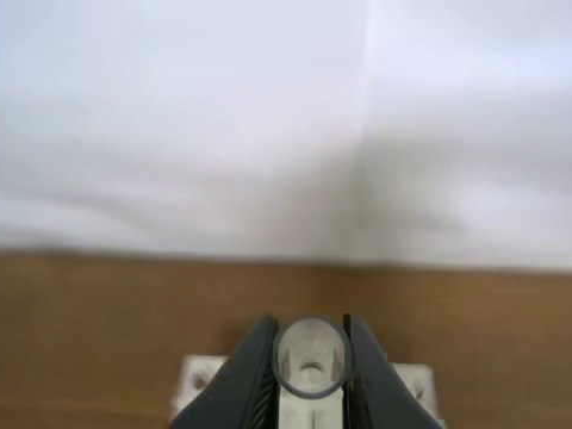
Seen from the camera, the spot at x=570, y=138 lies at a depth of 28 cm.
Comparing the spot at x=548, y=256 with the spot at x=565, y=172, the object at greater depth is the spot at x=548, y=256.
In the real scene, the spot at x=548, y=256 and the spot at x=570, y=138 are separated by 16 cm, point to point.
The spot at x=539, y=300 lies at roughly 37 cm from the camera.
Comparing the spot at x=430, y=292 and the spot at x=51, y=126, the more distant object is the spot at x=430, y=292.
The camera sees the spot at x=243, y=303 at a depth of 41 cm.
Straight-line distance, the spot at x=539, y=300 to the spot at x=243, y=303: 30 cm.
